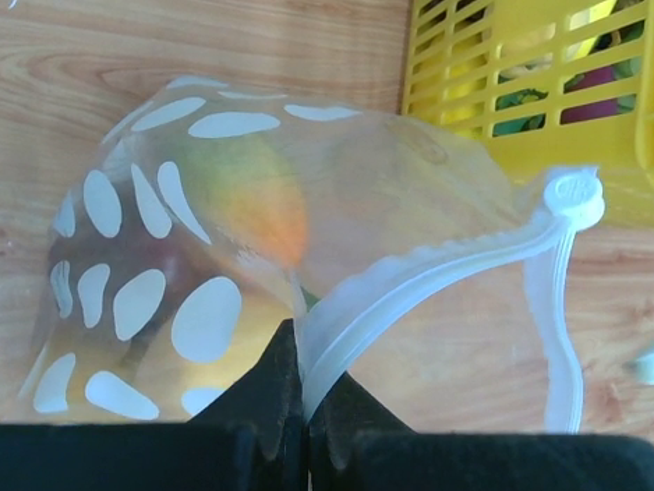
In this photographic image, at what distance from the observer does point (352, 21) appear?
15.97 inches

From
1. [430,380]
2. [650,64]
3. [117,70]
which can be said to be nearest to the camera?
[650,64]

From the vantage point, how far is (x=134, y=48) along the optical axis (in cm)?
33.3

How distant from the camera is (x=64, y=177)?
0.314 m

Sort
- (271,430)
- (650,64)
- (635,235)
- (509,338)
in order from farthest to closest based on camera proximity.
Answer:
(635,235)
(509,338)
(650,64)
(271,430)

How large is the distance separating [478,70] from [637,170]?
132 millimetres

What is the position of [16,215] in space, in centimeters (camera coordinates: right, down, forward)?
(-17.6, -1.7, 30.1)

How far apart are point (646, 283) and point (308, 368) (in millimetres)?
568

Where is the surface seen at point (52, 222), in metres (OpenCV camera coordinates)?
(-0.157, -0.013, 0.305)

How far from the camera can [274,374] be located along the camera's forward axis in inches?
4.15

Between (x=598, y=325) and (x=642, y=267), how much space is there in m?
0.086

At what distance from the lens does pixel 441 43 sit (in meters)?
0.370

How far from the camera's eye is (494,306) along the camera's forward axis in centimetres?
47.0

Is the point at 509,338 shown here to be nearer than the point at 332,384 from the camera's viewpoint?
No

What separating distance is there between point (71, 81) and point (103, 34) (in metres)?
0.035

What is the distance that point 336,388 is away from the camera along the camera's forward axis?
0.323 ft

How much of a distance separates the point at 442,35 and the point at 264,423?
1.141 feet

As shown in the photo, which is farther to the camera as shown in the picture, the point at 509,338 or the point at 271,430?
the point at 509,338

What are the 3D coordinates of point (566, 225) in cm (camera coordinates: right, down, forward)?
(6.3, -0.5, 14.6)

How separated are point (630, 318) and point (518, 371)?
0.162 meters

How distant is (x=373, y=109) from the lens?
1.356ft

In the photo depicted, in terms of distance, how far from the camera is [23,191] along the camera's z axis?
303 mm

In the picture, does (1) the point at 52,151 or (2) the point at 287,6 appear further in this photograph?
(2) the point at 287,6
